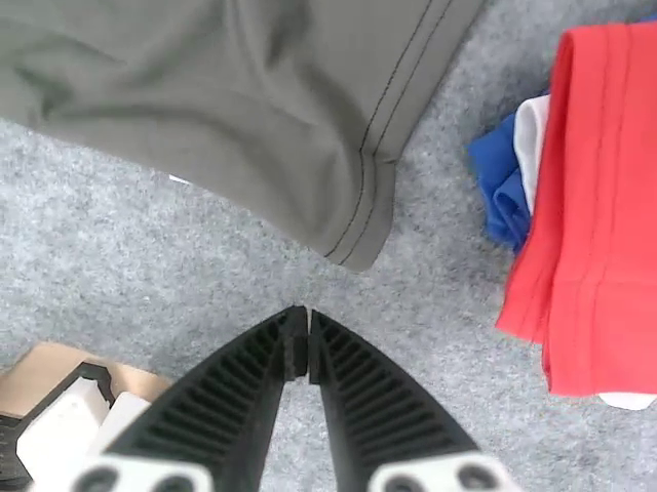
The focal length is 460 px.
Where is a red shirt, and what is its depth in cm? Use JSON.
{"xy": [601, 185], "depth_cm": 17.0}
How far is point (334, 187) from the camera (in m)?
0.217
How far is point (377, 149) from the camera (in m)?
0.211
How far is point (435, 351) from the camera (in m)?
0.253
